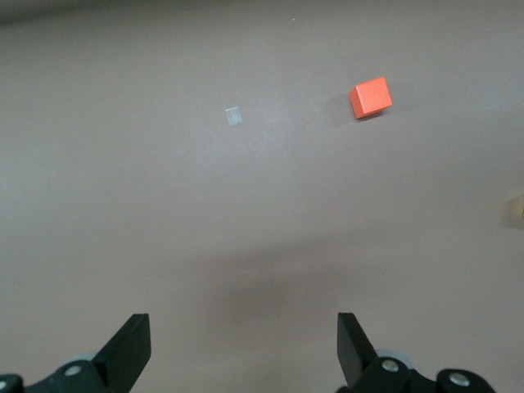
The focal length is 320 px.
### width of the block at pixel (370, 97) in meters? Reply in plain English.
A grasp on the block at pixel (370, 97) requires a jaw opening of about 0.063 m.

